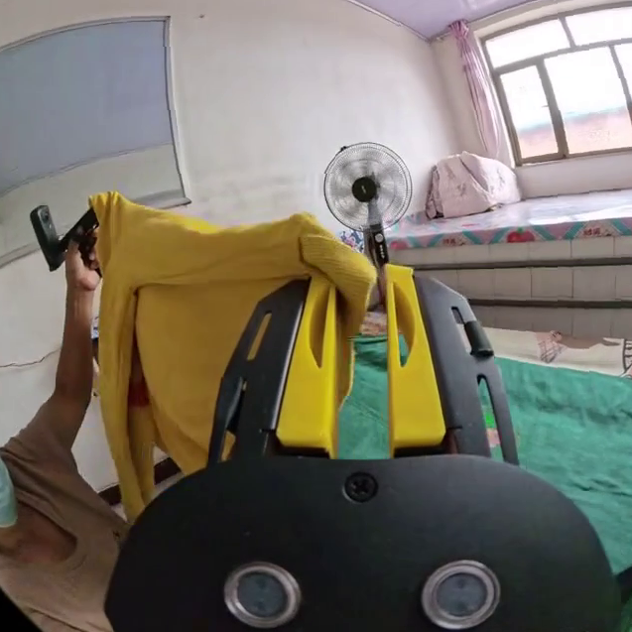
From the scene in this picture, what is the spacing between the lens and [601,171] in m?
2.16

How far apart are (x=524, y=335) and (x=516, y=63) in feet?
15.45

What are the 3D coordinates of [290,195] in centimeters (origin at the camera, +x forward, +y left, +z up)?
(239.7, 26.3, 107.2)

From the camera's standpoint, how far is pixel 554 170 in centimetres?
274.8

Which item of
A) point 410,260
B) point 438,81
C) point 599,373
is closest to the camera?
point 599,373

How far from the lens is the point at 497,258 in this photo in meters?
1.81

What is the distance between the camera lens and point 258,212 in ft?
7.45

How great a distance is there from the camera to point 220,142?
2.02m

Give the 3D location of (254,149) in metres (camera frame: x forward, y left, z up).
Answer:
(2.168, 0.595, 1.419)

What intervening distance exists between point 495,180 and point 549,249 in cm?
207.8

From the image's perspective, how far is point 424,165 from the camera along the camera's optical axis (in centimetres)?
331.4

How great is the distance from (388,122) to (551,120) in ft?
8.87

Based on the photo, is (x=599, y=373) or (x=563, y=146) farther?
(x=563, y=146)

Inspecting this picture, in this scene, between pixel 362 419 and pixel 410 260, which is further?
pixel 410 260

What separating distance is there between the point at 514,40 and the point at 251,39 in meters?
4.18

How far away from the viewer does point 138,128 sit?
164.9 cm

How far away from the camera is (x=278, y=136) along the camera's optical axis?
7.390ft

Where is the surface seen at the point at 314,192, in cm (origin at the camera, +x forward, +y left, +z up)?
(250.9, 4.8, 116.1)

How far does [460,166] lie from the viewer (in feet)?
9.73

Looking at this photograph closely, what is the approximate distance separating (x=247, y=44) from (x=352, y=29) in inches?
66.24

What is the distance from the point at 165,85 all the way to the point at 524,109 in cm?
488.5

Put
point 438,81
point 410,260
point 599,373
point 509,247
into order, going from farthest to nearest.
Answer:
point 438,81, point 410,260, point 509,247, point 599,373

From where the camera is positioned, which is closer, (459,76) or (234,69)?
(234,69)
